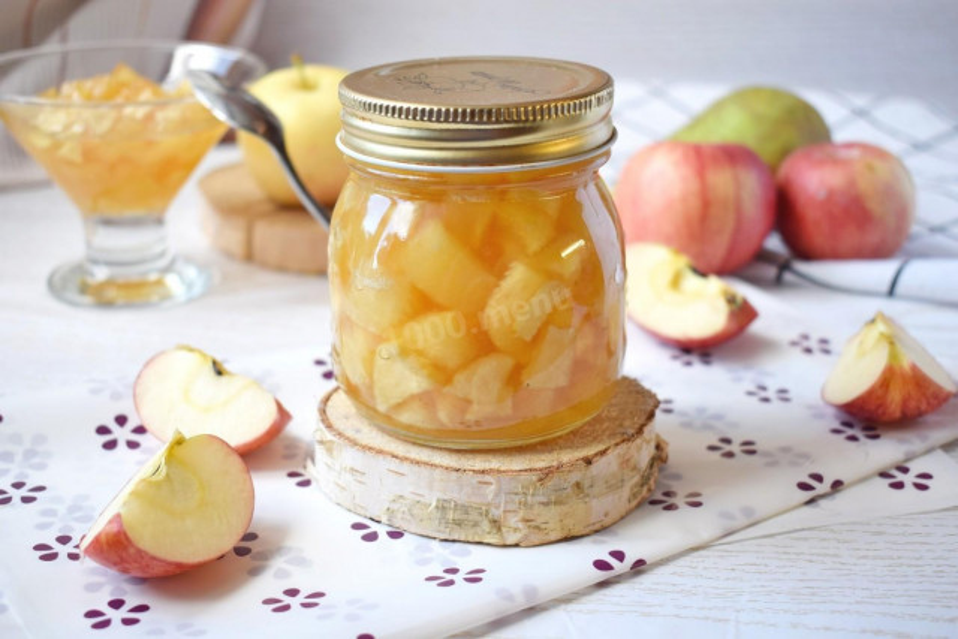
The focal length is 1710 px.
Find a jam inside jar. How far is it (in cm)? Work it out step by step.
Position in the image: (476, 297)
Edge pixels: (330, 264), (623, 329)
Apparent span = sqrt((623 - 330)**2 + (329 - 264)**2) = 300 px
Actual span ~ 8.0 cm
Depth = focal length * actual span / apparent span = 1710 * 8.0 / 300 = 45.6 cm
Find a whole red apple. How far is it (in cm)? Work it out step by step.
Position in the image: (698, 202)
Edge pixels: (617, 184), (774, 219)
Apparent span = sqrt((774 - 617)**2 + (219 - 184)**2) = 161 px
Actual span ~ 6.2 cm
Depth = focal length * actual span / apparent span = 1710 * 6.2 / 161 = 65.9 cm
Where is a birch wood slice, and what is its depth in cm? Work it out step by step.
Position in the image: (494, 478)
Edge pixels: (315, 478), (656, 472)
Apparent span = sqrt((656 - 315)**2 + (478 - 472)**2) = 341 px
Actual span ~ 9.3 cm
Depth = focal length * actual span / apparent span = 1710 * 9.3 / 341 = 46.6 cm
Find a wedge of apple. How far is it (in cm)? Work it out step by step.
Position in the image: (175, 511)
Edge pixels: (96, 561), (244, 463)
Apparent span = sqrt((244 - 96)**2 + (561 - 463)**2) = 178 px
Actual span ~ 4.6 cm
Depth = focal length * actual span / apparent span = 1710 * 4.6 / 178 = 44.2 cm
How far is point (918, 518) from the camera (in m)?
0.475
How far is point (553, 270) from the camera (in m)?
0.450
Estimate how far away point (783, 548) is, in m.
0.461
